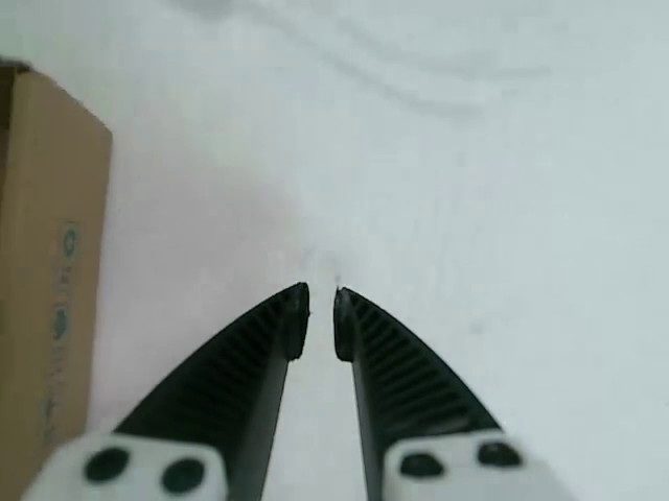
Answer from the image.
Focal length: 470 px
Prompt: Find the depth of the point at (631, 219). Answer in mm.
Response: approx. 196 millimeters

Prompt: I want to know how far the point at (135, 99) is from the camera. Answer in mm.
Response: approx. 174 millimeters

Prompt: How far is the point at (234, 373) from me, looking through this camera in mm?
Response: approx. 101 millimeters

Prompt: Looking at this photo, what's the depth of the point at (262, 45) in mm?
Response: approx. 179 millimeters

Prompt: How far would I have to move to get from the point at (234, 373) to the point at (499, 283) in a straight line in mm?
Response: approx. 125 millimeters

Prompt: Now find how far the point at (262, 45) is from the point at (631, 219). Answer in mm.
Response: approx. 164 millimeters

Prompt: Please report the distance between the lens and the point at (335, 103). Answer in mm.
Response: approx. 181 millimeters

